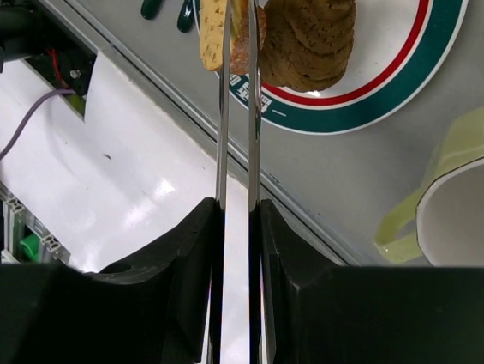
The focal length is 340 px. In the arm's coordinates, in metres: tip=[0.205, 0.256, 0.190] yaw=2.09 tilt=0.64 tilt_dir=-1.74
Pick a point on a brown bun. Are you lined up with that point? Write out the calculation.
Brown bun: at (311, 30)
Spot straight below the gripper: (237, 204)
Error right in the image ≈ -0.010 m, ignoring height (the point only appears right of the landing spot because of the viewpoint)
Error up in the image ≈ 0.062 m
Image right, in the arm's axes = (cos(yaw), sin(yaw)) = (cos(2.09), sin(2.09)) = (-0.496, 0.868)
Image up, in the arm's axes = (-sin(yaw), cos(yaw)) = (-0.868, -0.496)
Move = error right * image right + error up * image up = -0.010 * (-0.496, 0.868) + 0.062 * (-0.868, -0.496) = (-0.049, -0.039) m
New position = tip + move = (0.205, 0.256) + (-0.049, -0.039) = (0.156, 0.217) m
Length of the move = sqrt((-0.049)^2 + (-0.039)^2) = 0.063 m
Lined up (within 0.02 m)? 0.063 >= 0.02, so no
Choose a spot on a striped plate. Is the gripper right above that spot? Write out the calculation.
Striped plate: at (415, 69)
Spot straight below the gripper: (237, 204)
Error right in the image ≈ 0.047 m
Error up in the image ≈ 0.036 m
Image right, in the arm's axes = (cos(yaw), sin(yaw)) = (cos(2.09), sin(2.09)) = (-0.496, 0.868)
Image up, in the arm's axes = (-sin(yaw), cos(yaw)) = (-0.868, -0.496)
Move = error right * image right + error up * image up = 0.047 * (-0.496, 0.868) + 0.036 * (-0.868, -0.496) = (-0.055, 0.023) m
New position = tip + move = (0.205, 0.256) + (-0.055, 0.023) = (0.150, 0.279) m
Length of the move = sqrt((-0.055)^2 + 0.023^2) = 0.060 m
Lined up (within 0.02 m)? 0.060 >= 0.02, so no
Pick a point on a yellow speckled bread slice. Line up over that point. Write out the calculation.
Yellow speckled bread slice: at (217, 6)
Spot straight below the gripper: (237, 204)
Error right in the image ≈ -0.063 m
Error up in the image ≈ 0.075 m
Image right, in the arm's axes = (cos(yaw), sin(yaw)) = (cos(2.09), sin(2.09)) = (-0.496, 0.868)
Image up, in the arm's axes = (-sin(yaw), cos(yaw)) = (-0.868, -0.496)
Move = error right * image right + error up * image up = -0.063 * (-0.496, 0.868) + 0.075 * (-0.868, -0.496) = (-0.034, -0.092) m
New position = tip + move = (0.205, 0.256) + (-0.034, -0.092) = (0.171, 0.164) m
Length of the move = sqrt((-0.034)^2 + (-0.092)^2) = 0.098 m
Lined up before the move (within 0.02 m)? 0.098 >= 0.02, so no
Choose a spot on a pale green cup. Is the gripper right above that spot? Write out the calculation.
Pale green cup: at (462, 208)
Spot straight below the gripper: (237, 204)
Error right in the image ≈ 0.092 m
Error up in the image ≈ -0.024 m
Image right, in the arm's axes = (cos(yaw), sin(yaw)) = (cos(2.09), sin(2.09)) = (-0.496, 0.868)
Image up, in the arm's axes = (-sin(yaw), cos(yaw)) = (-0.868, -0.496)
Move = error right * image right + error up * image up = 0.092 * (-0.496, 0.868) + (-0.024) * (-0.868, -0.496) = (-0.025, 0.092) m
New position = tip + move = (0.205, 0.256) + (-0.025, 0.092) = (0.180, 0.348) m
Length of the move = sqrt((-0.025)^2 + 0.092^2) = 0.095 m
Lined up (within 0.02 m)? 0.095 >= 0.02, so no
